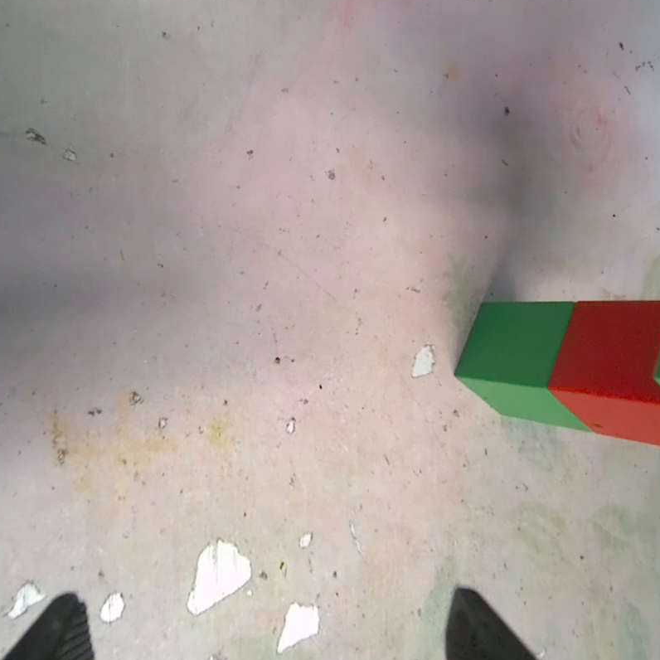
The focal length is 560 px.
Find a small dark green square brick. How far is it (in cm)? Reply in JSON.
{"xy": [517, 332], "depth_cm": 19.9}
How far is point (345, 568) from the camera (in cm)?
18.7
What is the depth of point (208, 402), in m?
0.165
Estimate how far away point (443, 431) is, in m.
0.210
